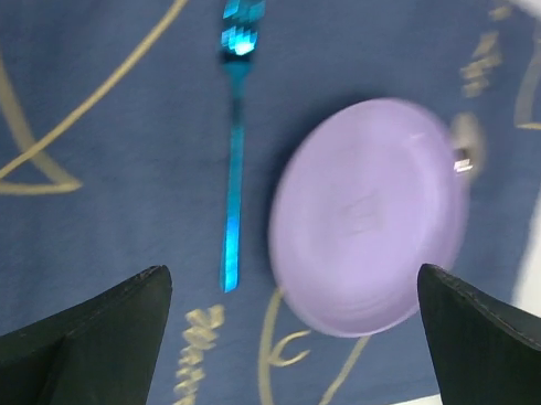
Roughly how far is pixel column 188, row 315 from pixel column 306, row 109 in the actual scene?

That's roughly 7.1 inches.

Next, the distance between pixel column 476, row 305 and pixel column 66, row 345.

It comes to 3.6 inches.

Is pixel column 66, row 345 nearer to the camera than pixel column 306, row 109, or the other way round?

Closer: pixel column 66, row 345

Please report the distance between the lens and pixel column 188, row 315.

Approximately 12.6 inches.

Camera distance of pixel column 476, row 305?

Its depth is about 3.9 inches.

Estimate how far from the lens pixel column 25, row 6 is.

Looks like 9.7 inches.

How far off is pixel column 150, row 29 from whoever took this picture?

10.9 inches.

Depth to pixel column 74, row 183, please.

Looks like 10.7 inches.

